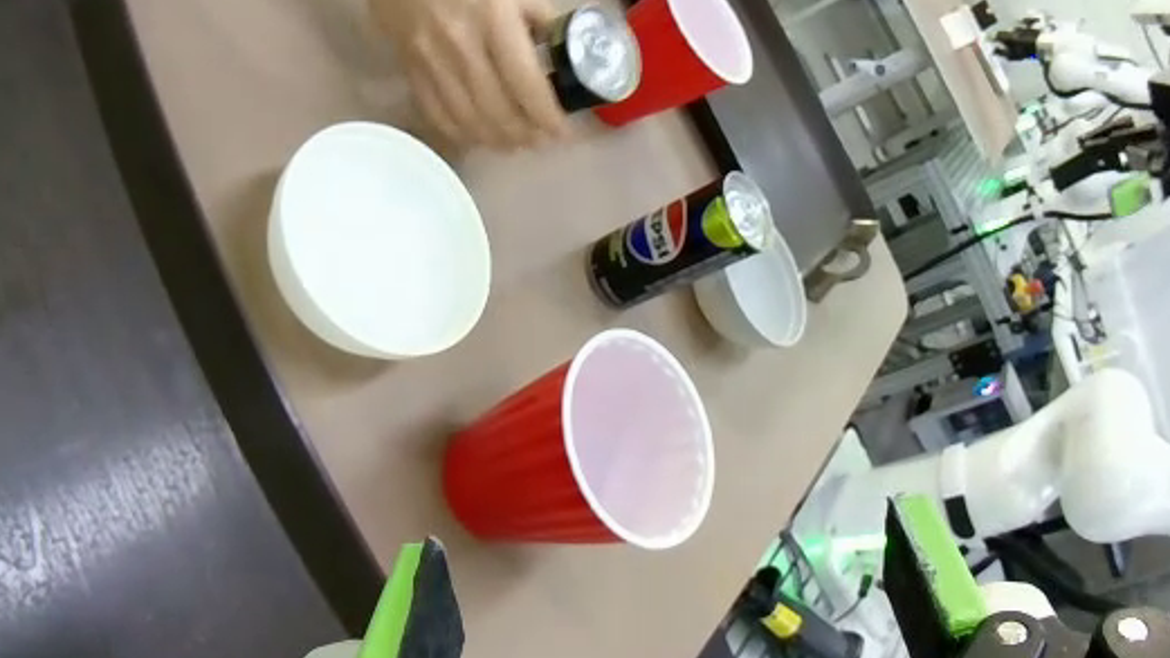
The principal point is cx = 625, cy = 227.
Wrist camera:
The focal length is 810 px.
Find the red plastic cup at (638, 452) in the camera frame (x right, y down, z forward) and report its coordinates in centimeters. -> (0.6, 10.9, 38.6)
